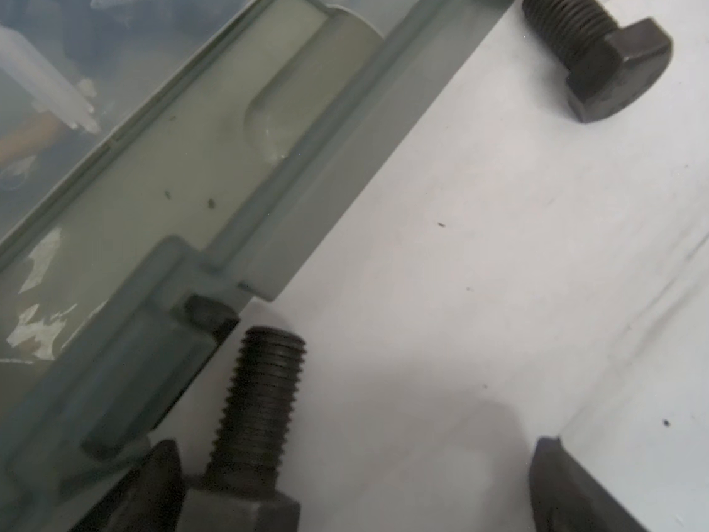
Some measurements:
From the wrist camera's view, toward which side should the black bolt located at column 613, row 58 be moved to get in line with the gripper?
left
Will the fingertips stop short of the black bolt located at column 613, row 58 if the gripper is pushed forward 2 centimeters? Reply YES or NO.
YES
